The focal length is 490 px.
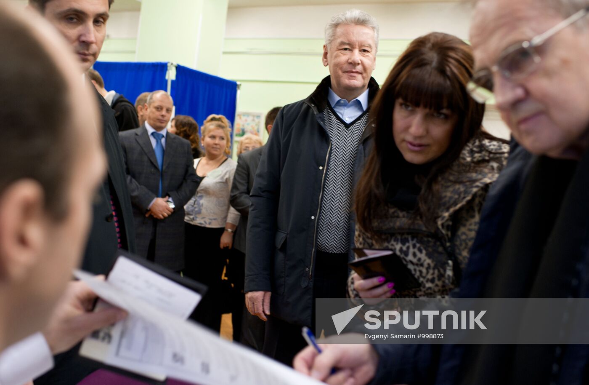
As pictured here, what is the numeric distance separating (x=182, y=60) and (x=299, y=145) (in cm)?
652

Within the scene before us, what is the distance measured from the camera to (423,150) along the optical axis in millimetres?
1508

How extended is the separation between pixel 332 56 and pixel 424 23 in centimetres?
770

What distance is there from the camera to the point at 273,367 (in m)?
0.73

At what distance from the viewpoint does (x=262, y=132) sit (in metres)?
10.8

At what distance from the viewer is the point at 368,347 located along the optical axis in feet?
3.58

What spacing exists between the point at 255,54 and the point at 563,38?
33.8 feet

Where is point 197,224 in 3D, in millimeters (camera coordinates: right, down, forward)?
(-796, 264, 4051)

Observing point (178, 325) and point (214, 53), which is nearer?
point (178, 325)

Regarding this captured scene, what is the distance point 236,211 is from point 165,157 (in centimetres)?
72

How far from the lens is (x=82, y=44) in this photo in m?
1.68

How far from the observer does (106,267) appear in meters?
1.58

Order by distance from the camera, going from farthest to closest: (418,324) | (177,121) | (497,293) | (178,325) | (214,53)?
(214,53)
(177,121)
(418,324)
(497,293)
(178,325)

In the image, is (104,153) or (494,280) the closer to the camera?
(494,280)

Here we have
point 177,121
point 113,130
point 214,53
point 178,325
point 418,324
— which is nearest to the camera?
point 178,325

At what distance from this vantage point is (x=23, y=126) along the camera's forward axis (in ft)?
1.59

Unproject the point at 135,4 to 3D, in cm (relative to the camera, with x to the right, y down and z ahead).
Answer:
(-338, -400, 1050)

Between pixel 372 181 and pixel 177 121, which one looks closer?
pixel 372 181

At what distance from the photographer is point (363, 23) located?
7.48 ft

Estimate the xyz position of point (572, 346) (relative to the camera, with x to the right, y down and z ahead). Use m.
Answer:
(0.42, 0.23, 0.74)

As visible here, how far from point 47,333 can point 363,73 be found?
1712mm

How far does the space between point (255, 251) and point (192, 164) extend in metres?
1.90

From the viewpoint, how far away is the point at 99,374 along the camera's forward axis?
1386 millimetres
